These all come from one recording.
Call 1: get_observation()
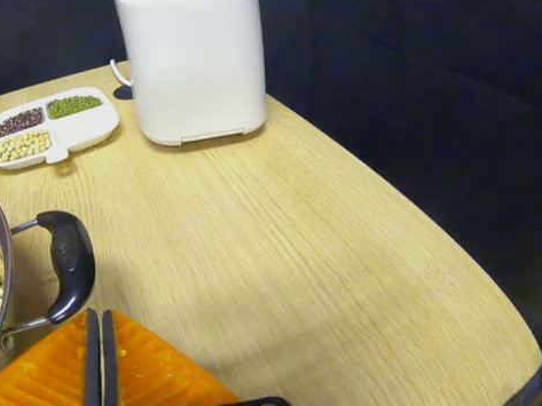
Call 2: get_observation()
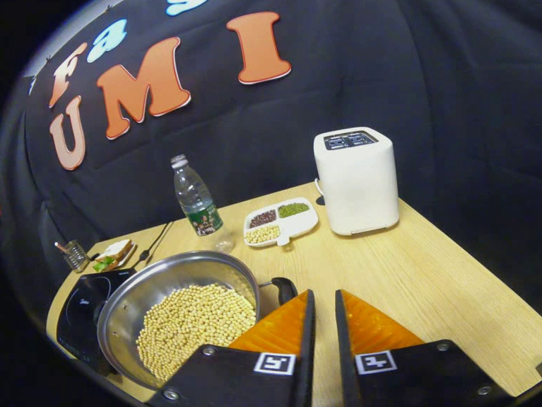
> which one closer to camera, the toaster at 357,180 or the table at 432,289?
The table
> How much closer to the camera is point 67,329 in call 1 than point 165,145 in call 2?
53.1 centimeters
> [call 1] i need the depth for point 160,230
24.7 centimeters
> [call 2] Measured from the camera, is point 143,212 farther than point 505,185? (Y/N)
Y
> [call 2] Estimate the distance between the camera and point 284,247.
38.7 centimeters
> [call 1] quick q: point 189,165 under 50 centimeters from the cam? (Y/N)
Y
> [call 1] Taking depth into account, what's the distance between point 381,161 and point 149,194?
59.5 centimeters
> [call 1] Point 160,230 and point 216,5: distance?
19.1 centimeters
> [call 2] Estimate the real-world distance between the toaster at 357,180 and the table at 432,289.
19.1 centimeters
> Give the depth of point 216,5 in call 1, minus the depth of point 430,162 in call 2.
-38.8 centimeters
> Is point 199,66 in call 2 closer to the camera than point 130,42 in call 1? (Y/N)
N
